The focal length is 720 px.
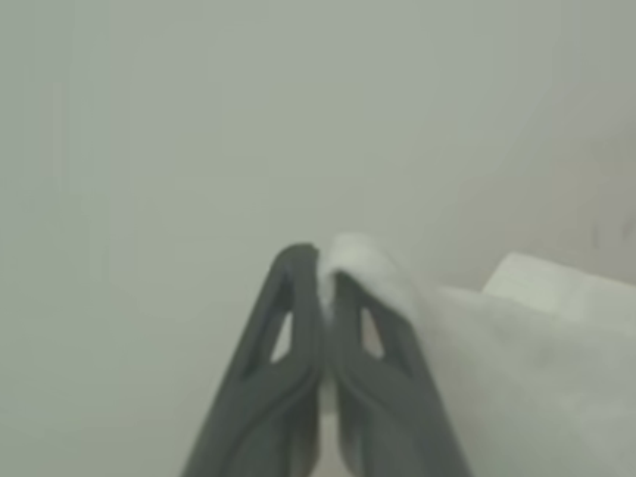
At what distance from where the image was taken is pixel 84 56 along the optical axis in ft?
0.799

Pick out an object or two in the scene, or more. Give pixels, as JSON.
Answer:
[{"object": "white sleeve", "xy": [585, 442]}]

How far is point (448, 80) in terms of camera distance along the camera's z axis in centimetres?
24.3

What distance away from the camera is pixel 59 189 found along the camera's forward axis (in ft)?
0.831

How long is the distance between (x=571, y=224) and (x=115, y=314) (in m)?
0.166

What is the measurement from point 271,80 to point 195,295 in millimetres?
80

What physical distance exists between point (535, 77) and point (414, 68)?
0.042 meters

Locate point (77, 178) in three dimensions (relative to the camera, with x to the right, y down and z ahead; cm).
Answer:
(-8.2, -2.1, 25.2)

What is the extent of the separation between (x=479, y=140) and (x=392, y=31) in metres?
0.048

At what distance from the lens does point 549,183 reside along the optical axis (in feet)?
0.822

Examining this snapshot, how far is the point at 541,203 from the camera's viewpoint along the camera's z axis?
25.2cm

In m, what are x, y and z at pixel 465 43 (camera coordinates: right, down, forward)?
(0.050, -0.067, 0.241)

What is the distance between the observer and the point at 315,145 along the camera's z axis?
9.78 inches

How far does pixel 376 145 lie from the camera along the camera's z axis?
0.815 ft

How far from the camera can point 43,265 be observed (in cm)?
25.9
